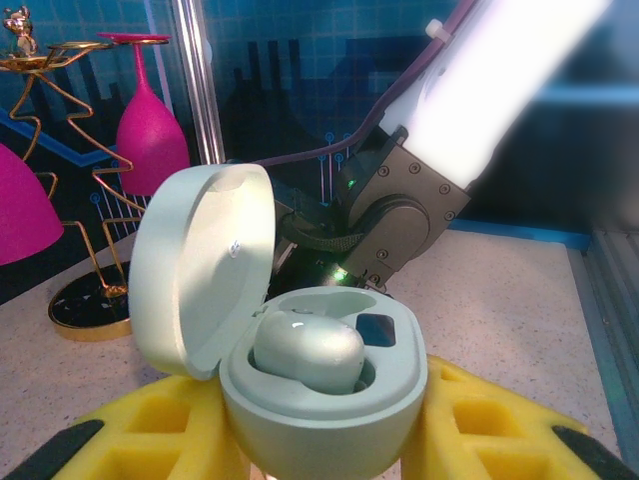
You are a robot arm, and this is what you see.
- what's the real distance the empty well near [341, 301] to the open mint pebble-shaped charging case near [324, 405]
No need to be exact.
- 40 millimeters
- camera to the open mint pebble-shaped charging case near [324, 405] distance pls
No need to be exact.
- 59 millimeters
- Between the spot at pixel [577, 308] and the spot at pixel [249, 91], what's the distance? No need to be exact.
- 657 millimeters
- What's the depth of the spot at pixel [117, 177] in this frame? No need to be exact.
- 647 millimeters
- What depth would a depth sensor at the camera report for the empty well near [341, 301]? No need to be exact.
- 97 millimeters
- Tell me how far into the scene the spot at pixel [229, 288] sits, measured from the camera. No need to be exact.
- 93 millimeters
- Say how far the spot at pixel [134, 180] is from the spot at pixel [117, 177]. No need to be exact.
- 248 millimeters
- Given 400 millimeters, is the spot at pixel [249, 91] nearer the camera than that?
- No
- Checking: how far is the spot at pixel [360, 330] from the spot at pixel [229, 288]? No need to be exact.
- 34 millimeters
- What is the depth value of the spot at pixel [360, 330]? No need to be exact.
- 81 millimeters
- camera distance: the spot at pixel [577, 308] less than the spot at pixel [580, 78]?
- Yes
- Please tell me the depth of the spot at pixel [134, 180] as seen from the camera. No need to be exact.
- 439 millimeters
